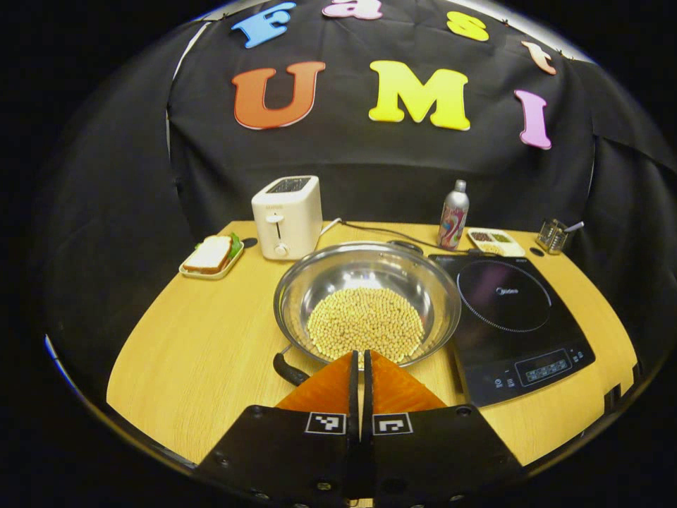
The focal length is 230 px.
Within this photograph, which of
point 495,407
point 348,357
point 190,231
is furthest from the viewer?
point 190,231

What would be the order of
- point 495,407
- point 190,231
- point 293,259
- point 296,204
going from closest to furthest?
1. point 495,407
2. point 296,204
3. point 293,259
4. point 190,231

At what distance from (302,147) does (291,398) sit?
784 mm

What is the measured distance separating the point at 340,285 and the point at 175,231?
778 millimetres

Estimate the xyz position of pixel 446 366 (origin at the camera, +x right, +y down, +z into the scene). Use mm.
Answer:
(144, 177, 248)

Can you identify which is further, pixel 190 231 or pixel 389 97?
pixel 190 231

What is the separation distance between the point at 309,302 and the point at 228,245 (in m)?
0.280

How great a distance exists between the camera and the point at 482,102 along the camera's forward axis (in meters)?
0.479

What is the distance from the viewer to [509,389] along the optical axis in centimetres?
15.6

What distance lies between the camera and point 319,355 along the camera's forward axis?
0.878ft

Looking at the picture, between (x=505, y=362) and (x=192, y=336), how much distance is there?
0.474 meters

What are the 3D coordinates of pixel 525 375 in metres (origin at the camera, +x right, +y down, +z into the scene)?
(0.224, 0.172, 0.165)

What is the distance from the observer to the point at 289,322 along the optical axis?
289 mm

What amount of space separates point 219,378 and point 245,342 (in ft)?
0.268

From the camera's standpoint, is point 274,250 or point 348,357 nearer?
point 348,357

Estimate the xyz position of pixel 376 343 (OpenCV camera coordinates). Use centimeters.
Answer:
(5.0, 14.3, 29.0)

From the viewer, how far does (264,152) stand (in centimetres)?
70.4

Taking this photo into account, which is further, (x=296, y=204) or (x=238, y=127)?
(x=238, y=127)

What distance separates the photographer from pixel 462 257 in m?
0.403

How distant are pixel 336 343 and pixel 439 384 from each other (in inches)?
6.16

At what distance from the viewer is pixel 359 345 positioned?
0.290m

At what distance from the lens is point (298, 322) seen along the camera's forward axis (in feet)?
1.033

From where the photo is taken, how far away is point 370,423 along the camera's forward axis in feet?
0.203
